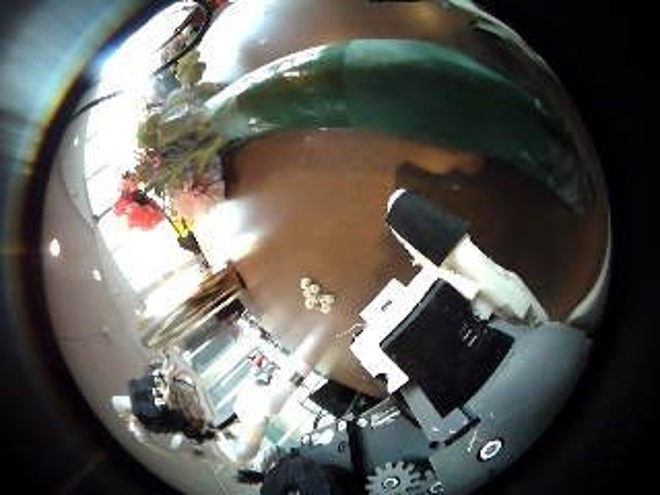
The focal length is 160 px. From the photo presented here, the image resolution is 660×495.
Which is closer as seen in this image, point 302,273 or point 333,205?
point 333,205

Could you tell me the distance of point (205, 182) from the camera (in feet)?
0.420

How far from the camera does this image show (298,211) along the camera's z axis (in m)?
0.126

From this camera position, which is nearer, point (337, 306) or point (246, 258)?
point (337, 306)

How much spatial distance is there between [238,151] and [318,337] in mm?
281

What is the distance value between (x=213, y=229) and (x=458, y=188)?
0.408 m

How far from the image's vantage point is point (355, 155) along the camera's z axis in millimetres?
80

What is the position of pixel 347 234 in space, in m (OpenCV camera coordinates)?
(0.016, -0.007, 0.109)

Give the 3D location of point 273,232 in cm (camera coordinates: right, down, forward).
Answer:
(-5.5, -1.3, 16.2)

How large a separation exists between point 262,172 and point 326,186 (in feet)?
0.231

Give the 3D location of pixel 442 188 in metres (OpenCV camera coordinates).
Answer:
(0.058, -0.027, 0.063)

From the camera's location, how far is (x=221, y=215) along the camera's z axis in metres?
0.237

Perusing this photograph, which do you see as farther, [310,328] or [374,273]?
[310,328]

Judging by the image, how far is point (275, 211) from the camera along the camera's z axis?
5.66 inches

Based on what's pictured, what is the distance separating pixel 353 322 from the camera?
0.156m

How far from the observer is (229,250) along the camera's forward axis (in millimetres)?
293

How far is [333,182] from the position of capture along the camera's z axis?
0.316 ft

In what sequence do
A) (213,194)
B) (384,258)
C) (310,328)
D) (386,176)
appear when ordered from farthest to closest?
(310,328) → (213,194) → (384,258) → (386,176)

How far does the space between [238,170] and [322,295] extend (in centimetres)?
16.7

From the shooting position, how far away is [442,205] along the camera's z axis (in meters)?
0.066

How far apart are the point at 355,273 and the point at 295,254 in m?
0.066

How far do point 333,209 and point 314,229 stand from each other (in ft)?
0.089

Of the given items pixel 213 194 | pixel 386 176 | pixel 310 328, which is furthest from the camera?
pixel 310 328
